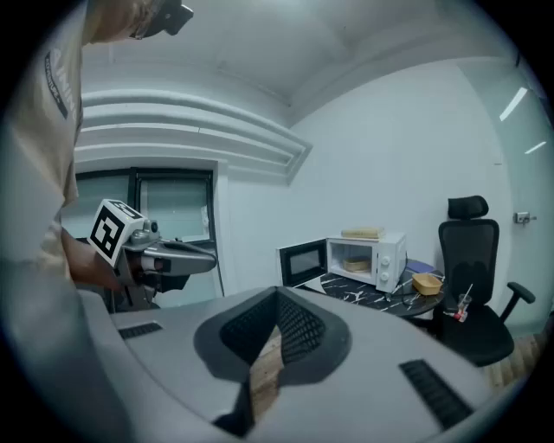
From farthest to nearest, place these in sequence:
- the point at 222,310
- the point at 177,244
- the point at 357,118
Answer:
the point at 357,118
the point at 177,244
the point at 222,310

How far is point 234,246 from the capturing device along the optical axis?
1352mm

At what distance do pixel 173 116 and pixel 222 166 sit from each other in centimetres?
66.3

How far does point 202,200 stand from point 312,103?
1937 millimetres

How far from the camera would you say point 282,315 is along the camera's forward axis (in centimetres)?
9.2

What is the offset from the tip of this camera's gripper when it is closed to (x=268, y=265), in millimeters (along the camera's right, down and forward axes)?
(-105, 499, 1478)

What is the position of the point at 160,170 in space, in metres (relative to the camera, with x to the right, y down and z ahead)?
(-1.264, -0.553, 1.076)

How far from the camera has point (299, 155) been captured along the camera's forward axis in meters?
1.67

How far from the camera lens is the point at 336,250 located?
0.85m

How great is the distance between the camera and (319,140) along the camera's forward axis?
1405 mm

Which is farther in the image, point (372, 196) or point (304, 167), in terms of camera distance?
point (304, 167)

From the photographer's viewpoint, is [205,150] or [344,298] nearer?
[344,298]

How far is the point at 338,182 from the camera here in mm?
1278

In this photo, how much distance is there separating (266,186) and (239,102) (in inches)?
47.19

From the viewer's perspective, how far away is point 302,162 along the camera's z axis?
5.372ft

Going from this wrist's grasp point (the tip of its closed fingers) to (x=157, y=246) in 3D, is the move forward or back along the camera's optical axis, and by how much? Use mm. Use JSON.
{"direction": "forward", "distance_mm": 45}

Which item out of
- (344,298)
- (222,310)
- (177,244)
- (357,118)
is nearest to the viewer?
(222,310)

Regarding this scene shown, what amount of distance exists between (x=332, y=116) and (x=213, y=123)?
130.5 centimetres

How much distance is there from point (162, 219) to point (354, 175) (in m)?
2.02

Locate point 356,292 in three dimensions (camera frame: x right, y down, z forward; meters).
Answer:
(0.389, 0.356, 0.543)

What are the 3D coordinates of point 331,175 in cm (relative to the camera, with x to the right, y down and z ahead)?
(58.7, -50.7, 133.5)

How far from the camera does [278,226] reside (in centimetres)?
171.0

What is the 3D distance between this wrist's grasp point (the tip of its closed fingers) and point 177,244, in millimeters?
184

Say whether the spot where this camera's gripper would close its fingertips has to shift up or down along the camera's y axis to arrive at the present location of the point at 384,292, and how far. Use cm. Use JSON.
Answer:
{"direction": "down", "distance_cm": 28.8}

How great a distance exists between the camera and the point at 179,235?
48.23 inches

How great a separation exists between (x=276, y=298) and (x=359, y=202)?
130.9 centimetres

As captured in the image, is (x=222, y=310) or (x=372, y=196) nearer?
(x=222, y=310)
